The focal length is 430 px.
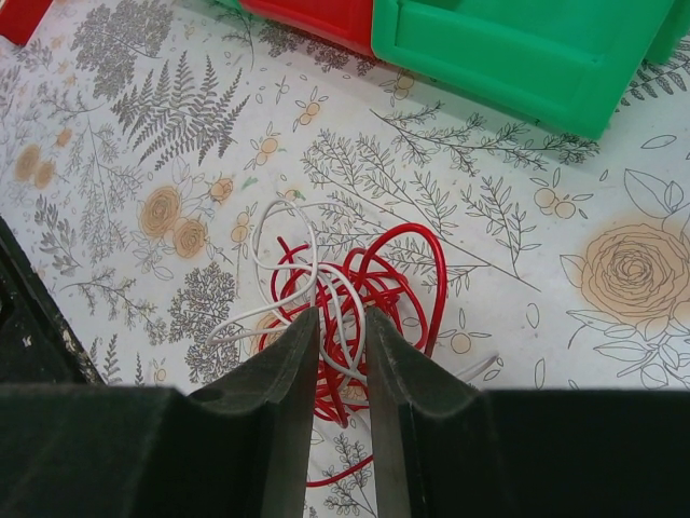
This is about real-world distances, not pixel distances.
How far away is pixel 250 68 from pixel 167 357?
207mm

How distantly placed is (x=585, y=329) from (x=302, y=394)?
0.130 meters

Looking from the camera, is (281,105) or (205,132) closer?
(281,105)

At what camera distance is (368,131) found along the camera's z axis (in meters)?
0.244

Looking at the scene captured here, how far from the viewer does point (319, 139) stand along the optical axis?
258 millimetres

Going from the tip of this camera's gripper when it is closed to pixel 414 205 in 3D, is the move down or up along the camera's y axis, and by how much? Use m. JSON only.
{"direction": "up", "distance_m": 0.049}

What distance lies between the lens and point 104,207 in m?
0.337

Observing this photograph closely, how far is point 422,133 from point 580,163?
0.262 ft

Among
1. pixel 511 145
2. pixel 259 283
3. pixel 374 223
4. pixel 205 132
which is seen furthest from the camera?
pixel 205 132

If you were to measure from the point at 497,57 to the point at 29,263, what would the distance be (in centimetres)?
40.0

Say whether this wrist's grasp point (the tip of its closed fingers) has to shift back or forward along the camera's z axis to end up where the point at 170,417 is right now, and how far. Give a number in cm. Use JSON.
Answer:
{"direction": "back", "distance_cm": 11.3}

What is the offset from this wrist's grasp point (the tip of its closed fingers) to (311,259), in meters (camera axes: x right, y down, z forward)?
(-0.018, -0.021, 0.091)

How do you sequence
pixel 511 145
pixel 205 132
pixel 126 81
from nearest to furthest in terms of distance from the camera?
pixel 511 145, pixel 205 132, pixel 126 81

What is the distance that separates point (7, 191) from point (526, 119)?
47.1 centimetres

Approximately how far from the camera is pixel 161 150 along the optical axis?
1.060ft

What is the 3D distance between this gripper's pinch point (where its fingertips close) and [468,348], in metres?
0.073

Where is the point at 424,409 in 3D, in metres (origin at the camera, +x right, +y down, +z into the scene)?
(0.011, 0.021, 0.060)

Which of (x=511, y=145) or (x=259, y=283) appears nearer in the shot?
(x=511, y=145)

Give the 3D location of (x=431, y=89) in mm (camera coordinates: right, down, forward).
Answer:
(48, -96, 233)

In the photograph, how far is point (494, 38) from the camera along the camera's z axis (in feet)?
0.570

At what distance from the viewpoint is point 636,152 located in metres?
0.181

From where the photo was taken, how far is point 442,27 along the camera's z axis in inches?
7.38

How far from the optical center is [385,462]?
0.294 feet

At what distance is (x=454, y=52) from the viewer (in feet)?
0.619

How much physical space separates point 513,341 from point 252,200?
174 mm

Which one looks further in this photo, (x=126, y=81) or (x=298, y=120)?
(x=126, y=81)

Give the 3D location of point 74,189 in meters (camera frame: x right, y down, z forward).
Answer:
(-0.234, -0.064, 0.362)
